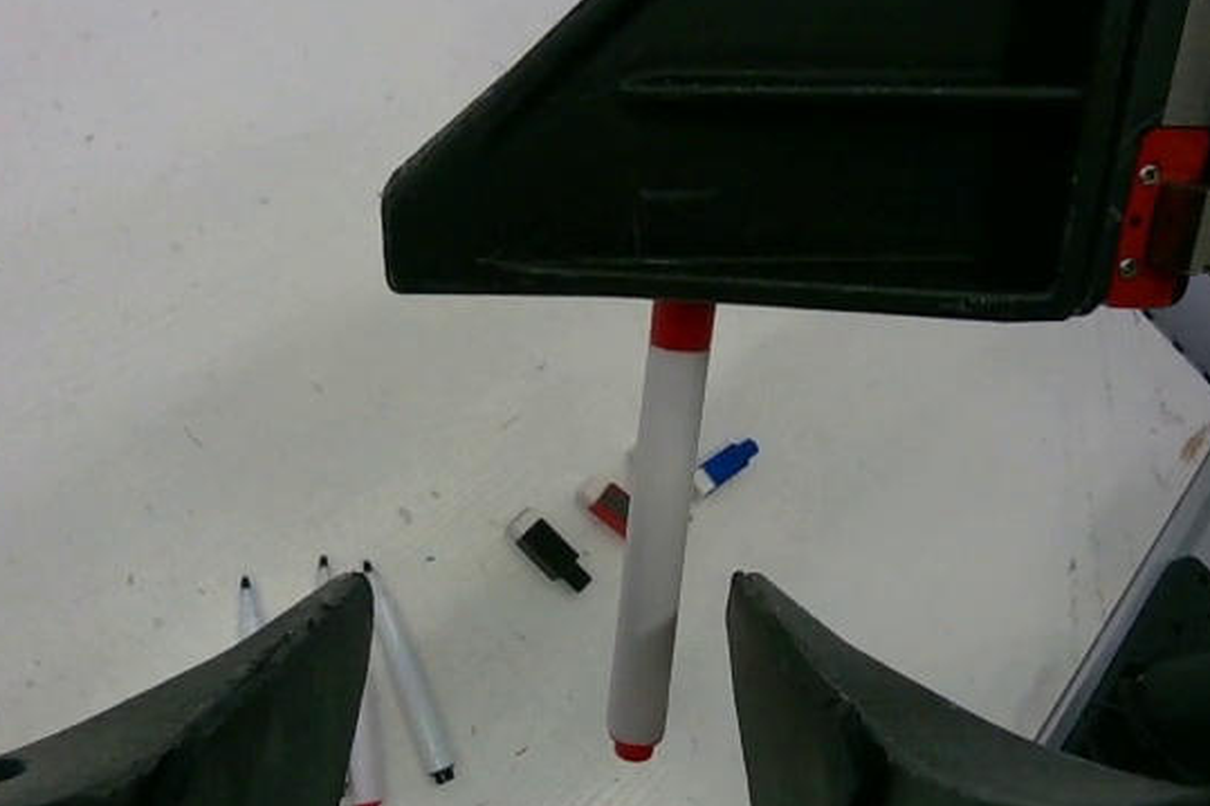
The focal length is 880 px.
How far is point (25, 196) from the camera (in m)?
0.351
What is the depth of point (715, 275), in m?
0.106
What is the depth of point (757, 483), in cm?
41.7
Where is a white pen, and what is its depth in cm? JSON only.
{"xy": [409, 679], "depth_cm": 32.5}
